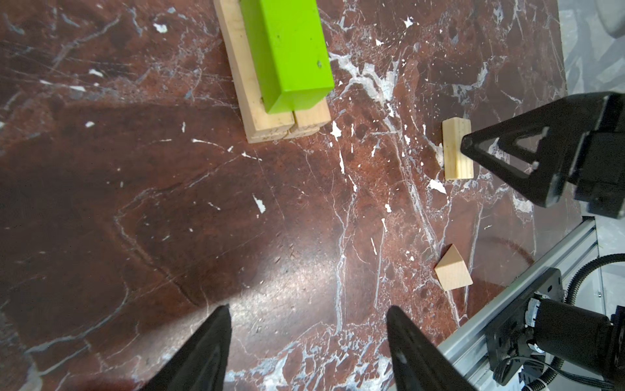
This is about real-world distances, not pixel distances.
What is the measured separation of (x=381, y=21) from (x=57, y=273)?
0.285 metres

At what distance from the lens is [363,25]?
195 millimetres

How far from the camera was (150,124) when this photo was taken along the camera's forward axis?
12.5 centimetres

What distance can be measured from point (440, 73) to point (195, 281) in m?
0.296

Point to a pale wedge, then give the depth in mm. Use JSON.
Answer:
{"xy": [452, 274], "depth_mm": 225}

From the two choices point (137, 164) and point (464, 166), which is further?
point (464, 166)

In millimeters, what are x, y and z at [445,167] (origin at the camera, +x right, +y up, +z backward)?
(147, 28, -239)

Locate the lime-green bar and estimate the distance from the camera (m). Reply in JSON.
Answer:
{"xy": [287, 54], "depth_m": 0.098}

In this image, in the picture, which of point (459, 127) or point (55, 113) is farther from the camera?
point (459, 127)

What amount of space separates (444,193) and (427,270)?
0.080 meters

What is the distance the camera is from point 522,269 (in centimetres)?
31.2

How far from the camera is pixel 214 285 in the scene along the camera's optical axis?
0.138 m

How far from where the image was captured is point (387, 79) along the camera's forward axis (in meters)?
0.206

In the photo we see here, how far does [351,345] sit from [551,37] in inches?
22.13

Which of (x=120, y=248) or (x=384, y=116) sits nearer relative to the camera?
(x=120, y=248)

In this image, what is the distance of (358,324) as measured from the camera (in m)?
0.185

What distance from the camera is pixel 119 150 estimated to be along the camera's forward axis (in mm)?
119

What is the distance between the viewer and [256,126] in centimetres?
12.3

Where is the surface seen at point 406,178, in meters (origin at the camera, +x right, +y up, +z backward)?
(0.094, 0.015, -0.214)
